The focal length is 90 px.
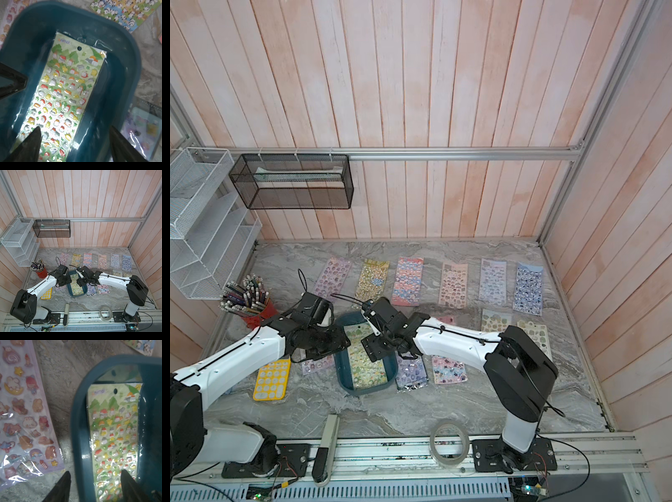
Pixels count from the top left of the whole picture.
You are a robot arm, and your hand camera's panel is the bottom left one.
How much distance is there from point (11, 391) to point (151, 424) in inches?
8.33

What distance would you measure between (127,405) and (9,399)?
15.9 cm

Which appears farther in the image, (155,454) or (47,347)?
(155,454)

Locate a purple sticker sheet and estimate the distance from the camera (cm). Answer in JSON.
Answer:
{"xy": [10, 418], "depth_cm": 12.3}

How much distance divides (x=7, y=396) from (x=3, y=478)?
0.10 metres

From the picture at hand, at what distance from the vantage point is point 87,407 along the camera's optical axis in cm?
13.1

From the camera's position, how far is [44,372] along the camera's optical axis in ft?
0.39

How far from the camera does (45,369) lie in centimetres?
11.9

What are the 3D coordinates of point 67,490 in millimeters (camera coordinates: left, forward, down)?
(12, 84, 58)

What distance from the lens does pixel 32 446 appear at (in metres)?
0.13

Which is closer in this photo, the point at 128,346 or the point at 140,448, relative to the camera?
the point at 128,346

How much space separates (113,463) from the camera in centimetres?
16.3

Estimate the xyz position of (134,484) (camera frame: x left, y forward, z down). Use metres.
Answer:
(-0.042, 0.064, 0.047)

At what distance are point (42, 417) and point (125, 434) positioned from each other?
0.14 m

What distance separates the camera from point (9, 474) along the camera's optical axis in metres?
0.14

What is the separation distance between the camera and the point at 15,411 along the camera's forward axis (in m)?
0.12

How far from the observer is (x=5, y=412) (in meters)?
0.12

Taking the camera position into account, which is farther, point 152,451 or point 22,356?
point 152,451
